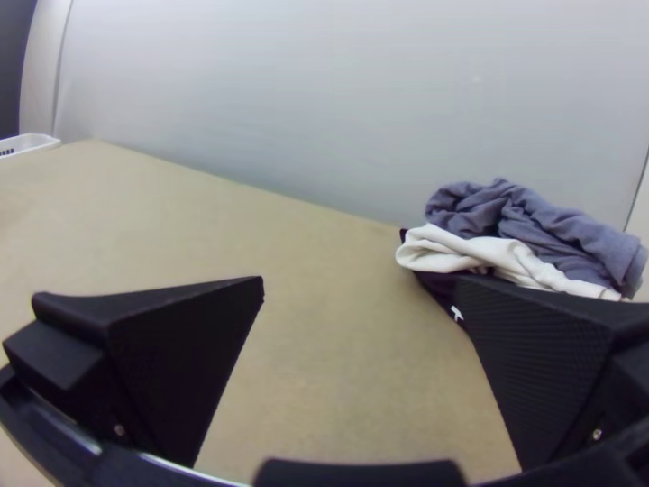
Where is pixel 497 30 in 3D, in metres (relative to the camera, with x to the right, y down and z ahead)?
(0.320, -0.401, 0.415)

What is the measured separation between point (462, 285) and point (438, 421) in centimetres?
16.8

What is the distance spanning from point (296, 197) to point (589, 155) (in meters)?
0.646

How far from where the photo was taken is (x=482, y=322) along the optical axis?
0.085 meters

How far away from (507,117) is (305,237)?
0.441m

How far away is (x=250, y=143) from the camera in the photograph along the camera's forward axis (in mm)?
624

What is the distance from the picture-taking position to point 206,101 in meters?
0.612

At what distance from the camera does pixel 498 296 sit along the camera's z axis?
7.6 centimetres

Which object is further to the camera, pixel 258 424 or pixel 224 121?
pixel 224 121

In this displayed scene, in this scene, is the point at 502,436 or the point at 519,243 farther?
the point at 519,243

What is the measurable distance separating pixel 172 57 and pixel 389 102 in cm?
53.8

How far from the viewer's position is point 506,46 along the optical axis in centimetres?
42.4

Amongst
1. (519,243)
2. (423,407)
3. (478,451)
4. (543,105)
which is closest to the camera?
(478,451)

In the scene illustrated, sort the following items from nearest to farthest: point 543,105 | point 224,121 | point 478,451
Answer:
point 478,451 → point 543,105 → point 224,121

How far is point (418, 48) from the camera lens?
473 millimetres

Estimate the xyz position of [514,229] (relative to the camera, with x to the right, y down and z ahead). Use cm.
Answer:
(18.2, -1.0, 26.0)

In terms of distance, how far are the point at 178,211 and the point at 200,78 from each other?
35.9cm

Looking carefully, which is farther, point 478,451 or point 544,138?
point 544,138

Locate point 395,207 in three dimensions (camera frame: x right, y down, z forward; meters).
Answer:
(0.140, -0.070, 0.602)

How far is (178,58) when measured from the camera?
23.06 inches

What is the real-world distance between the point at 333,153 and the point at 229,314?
543 millimetres

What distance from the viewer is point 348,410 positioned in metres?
0.209

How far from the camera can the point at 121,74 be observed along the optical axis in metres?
0.637
